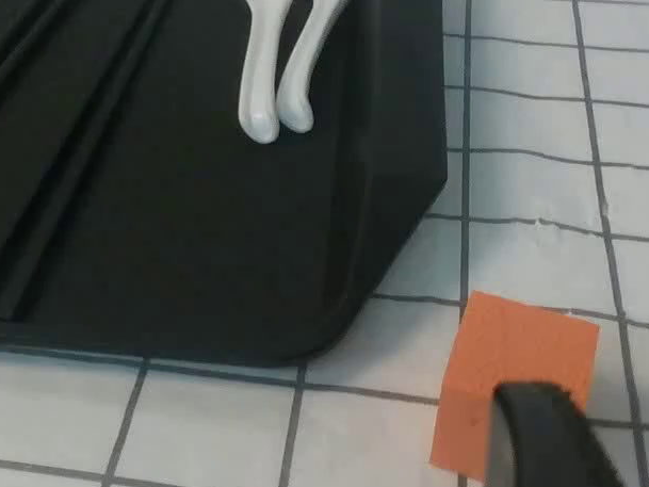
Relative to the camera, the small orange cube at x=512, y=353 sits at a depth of 10 in.
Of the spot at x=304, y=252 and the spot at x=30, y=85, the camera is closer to the spot at x=304, y=252.
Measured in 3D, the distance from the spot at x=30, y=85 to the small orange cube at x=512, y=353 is 10 in.
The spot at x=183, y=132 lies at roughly 15 in from the camera.
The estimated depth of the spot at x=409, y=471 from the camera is 11 in.
